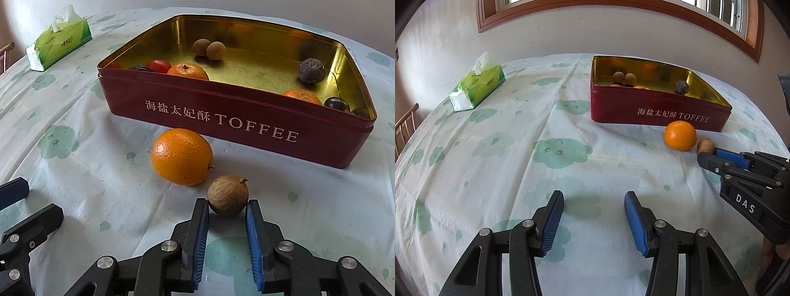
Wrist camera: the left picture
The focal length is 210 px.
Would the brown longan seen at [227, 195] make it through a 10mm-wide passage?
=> no
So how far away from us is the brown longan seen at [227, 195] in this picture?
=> 114mm
